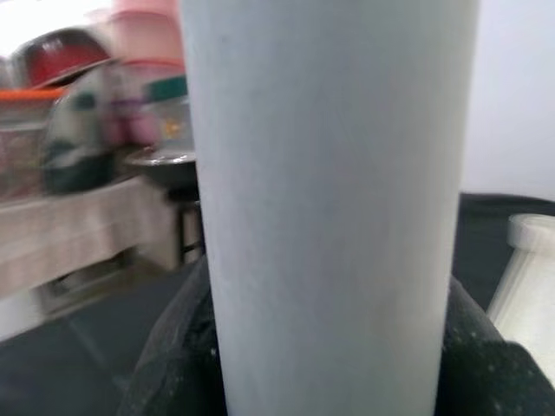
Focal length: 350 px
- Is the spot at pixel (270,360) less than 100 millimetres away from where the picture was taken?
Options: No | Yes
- Yes
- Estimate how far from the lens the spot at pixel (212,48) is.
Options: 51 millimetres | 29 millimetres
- 51 millimetres
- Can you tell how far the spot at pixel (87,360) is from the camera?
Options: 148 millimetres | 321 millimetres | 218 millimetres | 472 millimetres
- 321 millimetres
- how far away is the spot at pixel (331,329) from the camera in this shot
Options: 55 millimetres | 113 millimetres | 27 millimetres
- 55 millimetres
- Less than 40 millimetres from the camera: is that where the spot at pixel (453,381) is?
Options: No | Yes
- No
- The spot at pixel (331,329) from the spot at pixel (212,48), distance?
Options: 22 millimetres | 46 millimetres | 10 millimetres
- 46 millimetres
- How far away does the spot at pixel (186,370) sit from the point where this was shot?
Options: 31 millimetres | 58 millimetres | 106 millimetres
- 58 millimetres
